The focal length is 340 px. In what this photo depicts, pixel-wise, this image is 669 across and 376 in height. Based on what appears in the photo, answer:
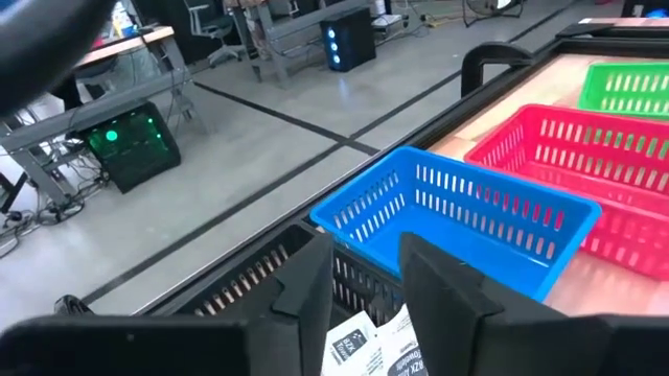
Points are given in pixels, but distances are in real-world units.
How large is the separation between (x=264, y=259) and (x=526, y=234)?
19.1cm

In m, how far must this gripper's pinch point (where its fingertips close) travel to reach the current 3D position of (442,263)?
0.032

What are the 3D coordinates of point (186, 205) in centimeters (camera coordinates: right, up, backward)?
(-89.5, -8.5, -201.2)

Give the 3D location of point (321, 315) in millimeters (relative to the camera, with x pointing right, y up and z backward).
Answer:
(-4, -30, -82)

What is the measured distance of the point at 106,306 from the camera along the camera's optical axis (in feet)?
4.812

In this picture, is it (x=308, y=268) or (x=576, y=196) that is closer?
(x=308, y=268)

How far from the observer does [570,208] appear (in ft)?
0.695

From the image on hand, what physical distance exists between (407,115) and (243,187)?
1.200m

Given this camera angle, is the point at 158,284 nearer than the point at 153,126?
Yes

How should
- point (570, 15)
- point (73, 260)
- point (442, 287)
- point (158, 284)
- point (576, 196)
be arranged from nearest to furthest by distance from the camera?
point (442, 287) < point (576, 196) < point (158, 284) < point (73, 260) < point (570, 15)

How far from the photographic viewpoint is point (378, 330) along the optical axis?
193mm

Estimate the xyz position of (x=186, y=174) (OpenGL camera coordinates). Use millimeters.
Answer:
(-1035, 111, -2328)

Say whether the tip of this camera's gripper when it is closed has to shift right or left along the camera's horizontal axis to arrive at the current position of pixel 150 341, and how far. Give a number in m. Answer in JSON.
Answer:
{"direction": "left", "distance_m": 0.030}

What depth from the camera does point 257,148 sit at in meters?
2.413

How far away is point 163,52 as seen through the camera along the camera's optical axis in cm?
271.7

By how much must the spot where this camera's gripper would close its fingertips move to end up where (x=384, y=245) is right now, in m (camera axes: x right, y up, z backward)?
(0.030, -0.027, -0.177)

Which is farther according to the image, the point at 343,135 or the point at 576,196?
the point at 343,135

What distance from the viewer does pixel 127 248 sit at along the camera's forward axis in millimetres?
1787

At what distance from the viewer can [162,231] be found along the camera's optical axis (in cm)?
184.5

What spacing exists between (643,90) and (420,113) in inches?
79.54

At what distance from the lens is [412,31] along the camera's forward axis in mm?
3929

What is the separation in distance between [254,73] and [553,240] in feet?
13.640

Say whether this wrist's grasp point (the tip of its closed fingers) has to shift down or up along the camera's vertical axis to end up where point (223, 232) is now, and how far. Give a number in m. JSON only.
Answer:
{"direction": "down", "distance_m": 0.191}

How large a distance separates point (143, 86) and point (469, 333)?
2.904m

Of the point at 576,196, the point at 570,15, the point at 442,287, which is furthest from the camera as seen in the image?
the point at 570,15

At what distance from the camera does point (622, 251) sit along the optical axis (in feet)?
0.718

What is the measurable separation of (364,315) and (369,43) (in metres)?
3.627
